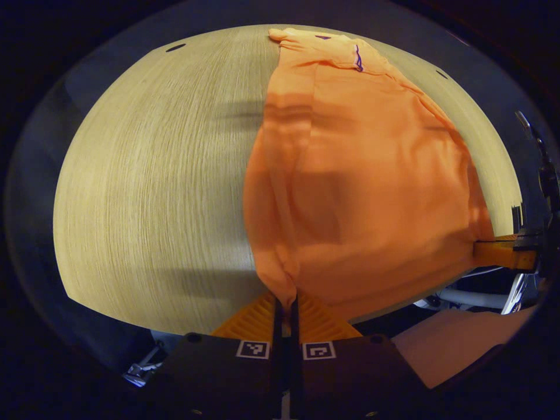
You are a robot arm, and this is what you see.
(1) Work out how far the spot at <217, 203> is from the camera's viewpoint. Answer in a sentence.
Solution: Measured from the camera, the spot at <217, 203> is 145mm away.
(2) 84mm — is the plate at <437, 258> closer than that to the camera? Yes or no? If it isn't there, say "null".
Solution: null
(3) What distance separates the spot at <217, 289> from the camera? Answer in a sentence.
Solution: Looking through the camera, the spot at <217, 289> is about 133mm away.
